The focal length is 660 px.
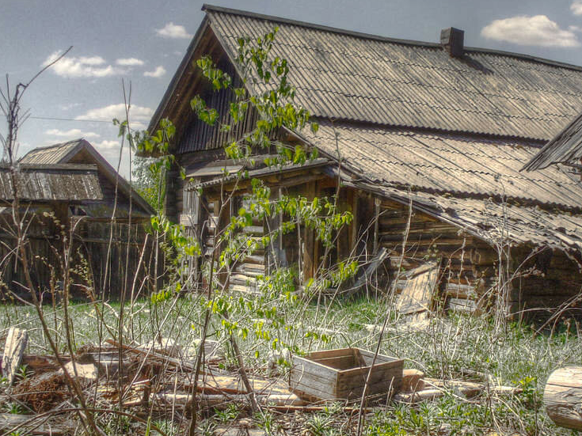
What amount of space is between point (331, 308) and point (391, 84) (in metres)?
7.88

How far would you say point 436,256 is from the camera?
34.7 feet

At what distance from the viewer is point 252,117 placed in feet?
47.0

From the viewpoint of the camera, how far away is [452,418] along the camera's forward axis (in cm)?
431

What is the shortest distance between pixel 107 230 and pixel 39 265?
3250mm

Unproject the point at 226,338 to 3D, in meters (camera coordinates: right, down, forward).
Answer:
(-0.44, 0.83, 4.61)

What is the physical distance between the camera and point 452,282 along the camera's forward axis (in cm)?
1008

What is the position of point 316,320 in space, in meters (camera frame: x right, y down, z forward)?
(0.23, 0.93, 5.99)

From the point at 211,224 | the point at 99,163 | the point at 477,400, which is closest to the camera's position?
the point at 477,400

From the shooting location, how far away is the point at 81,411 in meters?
3.48

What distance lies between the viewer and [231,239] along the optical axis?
4071 mm

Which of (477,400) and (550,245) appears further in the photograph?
(550,245)

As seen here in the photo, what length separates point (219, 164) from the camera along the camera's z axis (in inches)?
588

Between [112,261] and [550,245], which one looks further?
[112,261]

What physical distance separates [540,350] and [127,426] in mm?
3806

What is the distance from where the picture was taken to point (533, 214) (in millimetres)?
10495

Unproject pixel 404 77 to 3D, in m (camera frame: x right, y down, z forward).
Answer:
(2.81, -3.47, 16.38)

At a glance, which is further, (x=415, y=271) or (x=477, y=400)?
(x=415, y=271)

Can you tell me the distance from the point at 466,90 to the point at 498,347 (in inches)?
478

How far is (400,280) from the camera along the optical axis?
1103 cm

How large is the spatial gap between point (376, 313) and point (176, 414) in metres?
4.59

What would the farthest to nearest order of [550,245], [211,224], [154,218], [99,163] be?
[99,163]
[211,224]
[550,245]
[154,218]

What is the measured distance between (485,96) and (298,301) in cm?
1230
